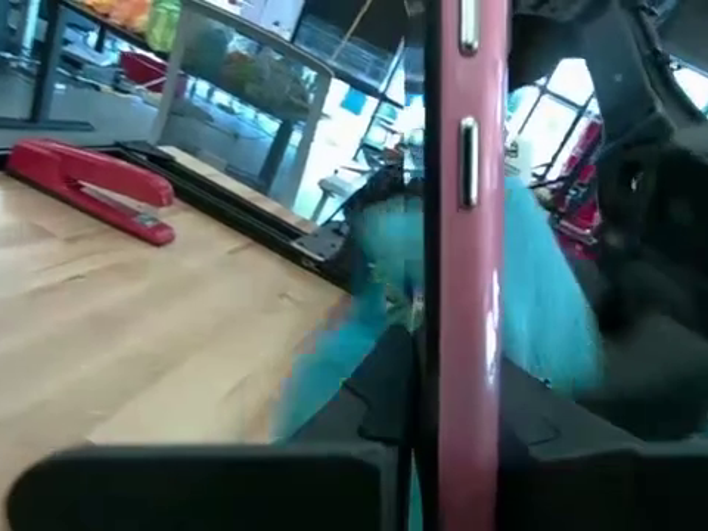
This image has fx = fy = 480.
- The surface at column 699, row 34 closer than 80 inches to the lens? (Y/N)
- N
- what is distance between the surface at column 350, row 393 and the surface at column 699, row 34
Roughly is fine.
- 159 inches
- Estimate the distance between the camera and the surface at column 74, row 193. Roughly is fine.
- 21 inches
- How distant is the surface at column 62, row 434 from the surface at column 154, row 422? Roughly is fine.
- 2 inches
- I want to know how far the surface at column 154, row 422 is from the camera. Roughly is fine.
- 13 inches
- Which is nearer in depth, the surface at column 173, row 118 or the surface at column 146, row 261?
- The surface at column 146, row 261
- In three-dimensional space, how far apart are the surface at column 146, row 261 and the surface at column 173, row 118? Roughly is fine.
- 45 inches
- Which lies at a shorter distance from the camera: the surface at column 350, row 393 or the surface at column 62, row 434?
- The surface at column 350, row 393
